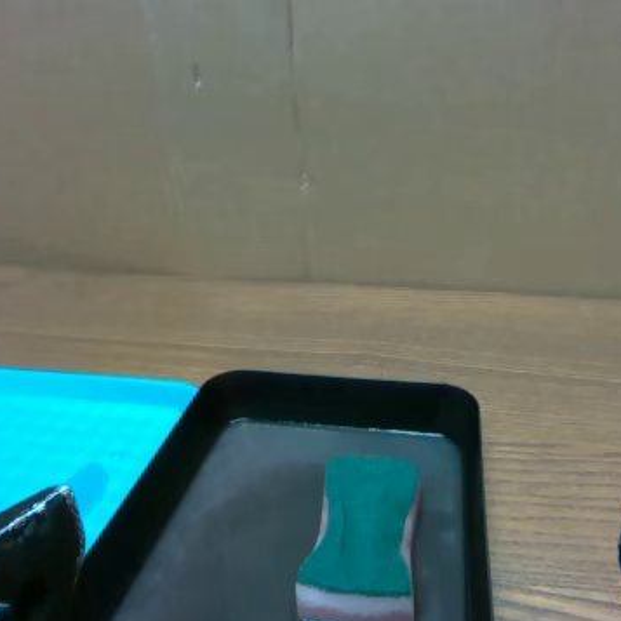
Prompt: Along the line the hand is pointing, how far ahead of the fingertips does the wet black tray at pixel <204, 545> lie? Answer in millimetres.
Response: 157 mm or so.

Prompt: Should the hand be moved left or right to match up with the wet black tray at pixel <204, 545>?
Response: Left, no doubt.

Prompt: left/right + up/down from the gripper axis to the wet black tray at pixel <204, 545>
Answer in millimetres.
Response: The gripper should go 81 mm left and 176 mm down.

